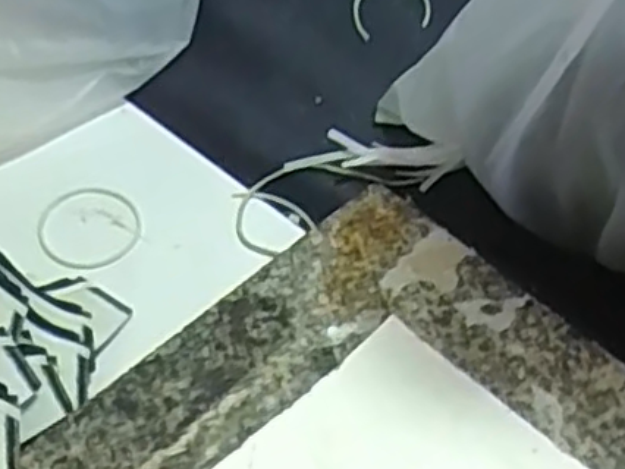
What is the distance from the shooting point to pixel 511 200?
39.0 centimetres

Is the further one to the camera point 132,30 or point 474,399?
point 132,30

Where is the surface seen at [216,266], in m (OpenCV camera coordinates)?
(-0.044, 0.015, 0.410)

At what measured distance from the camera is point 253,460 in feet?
1.056

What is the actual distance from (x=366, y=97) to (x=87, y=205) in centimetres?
15.5

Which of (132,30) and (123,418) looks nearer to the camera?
(123,418)

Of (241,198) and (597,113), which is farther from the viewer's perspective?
(241,198)

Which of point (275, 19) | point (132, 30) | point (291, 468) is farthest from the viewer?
point (275, 19)

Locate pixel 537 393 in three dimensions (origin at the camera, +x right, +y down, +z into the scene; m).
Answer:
(0.088, 0.062, 0.339)

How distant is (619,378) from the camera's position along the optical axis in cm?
34.4

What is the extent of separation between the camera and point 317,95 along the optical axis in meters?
0.474

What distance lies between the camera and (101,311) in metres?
0.389

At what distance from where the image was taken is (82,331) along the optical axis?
14.91 inches

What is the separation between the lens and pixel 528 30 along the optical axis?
324 millimetres

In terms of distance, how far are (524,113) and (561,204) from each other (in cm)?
5.6

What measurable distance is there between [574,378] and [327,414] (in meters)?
0.099

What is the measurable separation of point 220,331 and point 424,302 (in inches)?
3.34

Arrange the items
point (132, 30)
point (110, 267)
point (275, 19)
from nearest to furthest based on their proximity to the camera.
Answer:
1. point (110, 267)
2. point (132, 30)
3. point (275, 19)

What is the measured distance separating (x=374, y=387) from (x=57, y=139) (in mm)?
221

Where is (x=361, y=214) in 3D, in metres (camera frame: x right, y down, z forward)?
(0.022, -0.009, 0.390)

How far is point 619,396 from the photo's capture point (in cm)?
34.0

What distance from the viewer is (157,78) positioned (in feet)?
1.559

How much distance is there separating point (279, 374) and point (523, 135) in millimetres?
137
